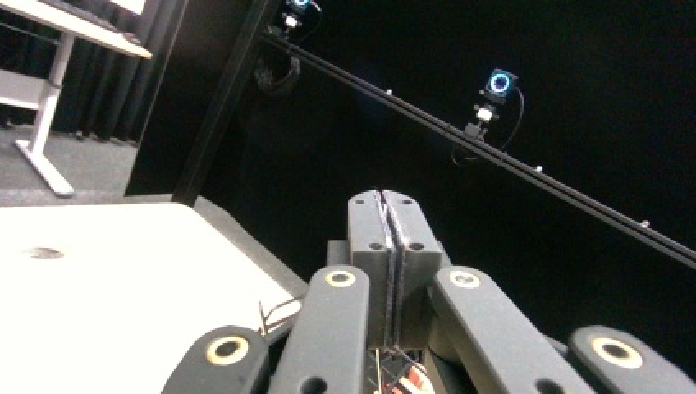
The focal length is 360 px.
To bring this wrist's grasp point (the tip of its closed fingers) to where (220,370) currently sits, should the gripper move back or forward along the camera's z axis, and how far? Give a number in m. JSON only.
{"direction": "back", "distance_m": 0.062}

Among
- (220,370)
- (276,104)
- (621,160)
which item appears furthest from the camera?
(276,104)

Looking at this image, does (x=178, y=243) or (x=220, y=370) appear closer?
(x=220, y=370)

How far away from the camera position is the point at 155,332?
0.374m

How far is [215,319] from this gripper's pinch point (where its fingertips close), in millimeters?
392

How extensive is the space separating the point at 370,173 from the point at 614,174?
2.545ft

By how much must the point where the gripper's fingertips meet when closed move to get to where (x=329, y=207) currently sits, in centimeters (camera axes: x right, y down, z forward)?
(-8.1, 4.0, 135.5)

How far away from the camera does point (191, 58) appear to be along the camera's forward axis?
137.3cm

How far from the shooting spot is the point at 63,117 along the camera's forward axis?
1.948 meters

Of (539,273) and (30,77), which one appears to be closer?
(539,273)

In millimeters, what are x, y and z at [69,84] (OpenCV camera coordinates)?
(-1479, -599, 1884)

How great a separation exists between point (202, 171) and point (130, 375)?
4.654 feet

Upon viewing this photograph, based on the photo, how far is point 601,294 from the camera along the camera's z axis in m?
1.054

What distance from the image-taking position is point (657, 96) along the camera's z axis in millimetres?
982

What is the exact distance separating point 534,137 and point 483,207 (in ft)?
0.894

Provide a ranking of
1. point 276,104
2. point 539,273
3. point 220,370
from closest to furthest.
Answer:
point 220,370 → point 539,273 → point 276,104

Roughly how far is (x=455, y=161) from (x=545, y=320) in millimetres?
587

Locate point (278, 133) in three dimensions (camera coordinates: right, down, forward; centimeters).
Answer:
(-29.9, -27.6, 156.5)

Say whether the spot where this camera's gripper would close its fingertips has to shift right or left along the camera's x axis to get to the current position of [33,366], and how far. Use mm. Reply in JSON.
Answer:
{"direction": "left", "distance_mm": 266}

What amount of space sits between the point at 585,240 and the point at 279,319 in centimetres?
99.6

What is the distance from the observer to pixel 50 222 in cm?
44.3

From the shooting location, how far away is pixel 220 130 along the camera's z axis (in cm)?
158.7

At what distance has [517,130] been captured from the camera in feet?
3.730

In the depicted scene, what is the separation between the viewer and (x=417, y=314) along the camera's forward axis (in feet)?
0.275

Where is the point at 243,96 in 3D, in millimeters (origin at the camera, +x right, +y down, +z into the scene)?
(-473, -463, 1636)

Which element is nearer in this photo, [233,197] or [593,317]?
[593,317]

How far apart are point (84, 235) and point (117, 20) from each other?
5.885 feet
